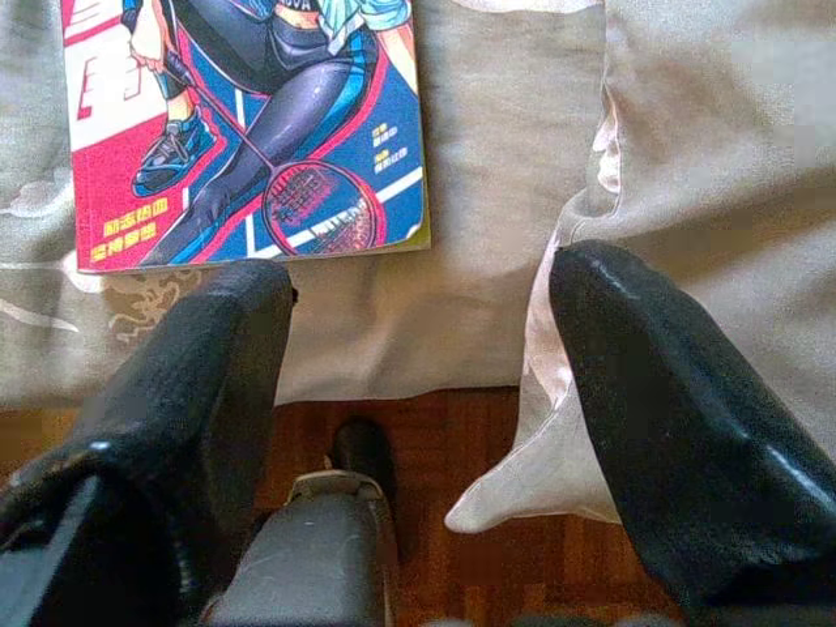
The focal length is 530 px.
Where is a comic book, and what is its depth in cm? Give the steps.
Position in the image: (247, 124)
Endpoints: (71, 137), (420, 113)
Size in pixels = √((420 − 71)² + (137 − 113)²) = 350 px
Physical size ≈ 15.4 cm
Distance = focal length × physical size / size in pixels = 530 × 15.4 / 350 = 23.3 cm
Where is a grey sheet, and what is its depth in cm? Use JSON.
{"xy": [497, 169], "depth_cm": 22.7}
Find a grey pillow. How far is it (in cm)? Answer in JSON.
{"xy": [706, 132], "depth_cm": 14.8}
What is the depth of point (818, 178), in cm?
13.0
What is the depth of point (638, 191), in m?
0.170
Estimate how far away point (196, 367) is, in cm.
6.2
